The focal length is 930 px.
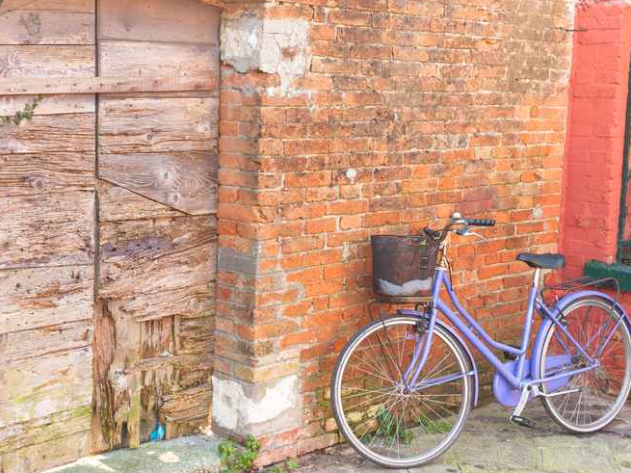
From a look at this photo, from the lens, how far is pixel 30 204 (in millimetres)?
3972

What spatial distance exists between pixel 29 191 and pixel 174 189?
0.78m

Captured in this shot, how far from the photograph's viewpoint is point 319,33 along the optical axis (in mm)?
4609

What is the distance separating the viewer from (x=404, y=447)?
16.8 feet

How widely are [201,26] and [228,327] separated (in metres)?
1.50

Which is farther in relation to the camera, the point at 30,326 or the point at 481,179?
the point at 481,179

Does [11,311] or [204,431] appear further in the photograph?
[204,431]

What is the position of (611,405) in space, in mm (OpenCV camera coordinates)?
(1842, 1050, 5891)

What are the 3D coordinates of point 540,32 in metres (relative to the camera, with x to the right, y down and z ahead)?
(1.42, -1.29, 5.90)

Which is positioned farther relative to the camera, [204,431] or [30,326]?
[204,431]

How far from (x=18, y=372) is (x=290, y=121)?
5.67 ft

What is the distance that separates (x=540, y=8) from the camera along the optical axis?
5.86 metres

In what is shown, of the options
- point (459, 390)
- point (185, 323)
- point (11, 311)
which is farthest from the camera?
point (459, 390)

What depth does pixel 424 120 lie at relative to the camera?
5.23 meters

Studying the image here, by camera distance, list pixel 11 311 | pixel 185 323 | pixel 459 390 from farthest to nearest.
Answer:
pixel 459 390
pixel 185 323
pixel 11 311

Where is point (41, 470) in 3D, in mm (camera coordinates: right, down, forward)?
(-1249, 1068, 4234)

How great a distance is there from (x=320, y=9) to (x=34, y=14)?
4.69 ft

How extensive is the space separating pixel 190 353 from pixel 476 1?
8.48 feet

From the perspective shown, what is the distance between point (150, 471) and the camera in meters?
4.35

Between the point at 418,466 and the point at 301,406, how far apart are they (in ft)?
2.24

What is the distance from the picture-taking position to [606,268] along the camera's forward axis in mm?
6107

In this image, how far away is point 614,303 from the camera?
565cm

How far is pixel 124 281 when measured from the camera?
4.39 m
